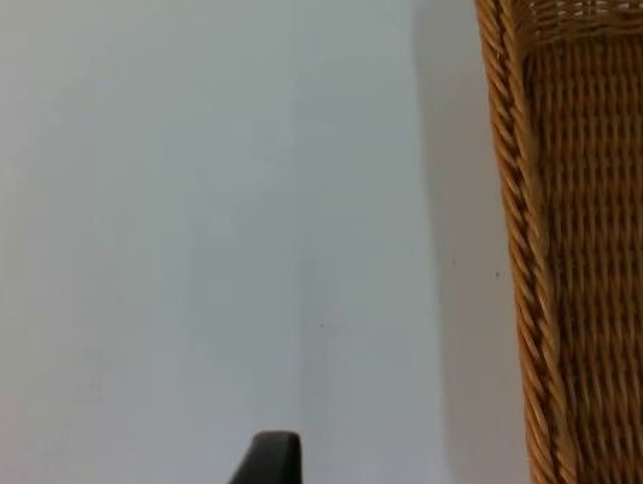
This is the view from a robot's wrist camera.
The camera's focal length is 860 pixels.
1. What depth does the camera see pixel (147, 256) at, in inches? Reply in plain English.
Pixel (147, 256) has a depth from the camera of 16.6in.
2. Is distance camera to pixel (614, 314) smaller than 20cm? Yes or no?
no
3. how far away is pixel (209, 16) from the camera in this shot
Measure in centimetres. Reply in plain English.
Looking through the camera, pixel (209, 16) is about 48.3cm away.
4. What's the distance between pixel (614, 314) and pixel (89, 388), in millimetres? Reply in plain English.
The direct distance between pixel (614, 314) and pixel (89, 388) works out to 240mm.
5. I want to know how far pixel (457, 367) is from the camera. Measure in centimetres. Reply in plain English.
The distance from the camera to pixel (457, 367) is 39.5cm.
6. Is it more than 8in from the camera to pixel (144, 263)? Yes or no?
yes
